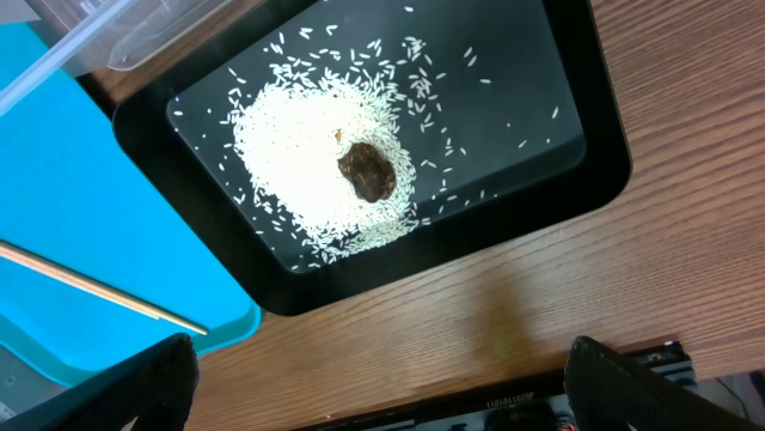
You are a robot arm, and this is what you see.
(1) is the gripper right of the black tray seen at column 558, row 180
Solution: No
(2) Moving forward 40 cm along where it's aimed, does the hand stay short of the black tray seen at column 558, row 180?
Solution: No
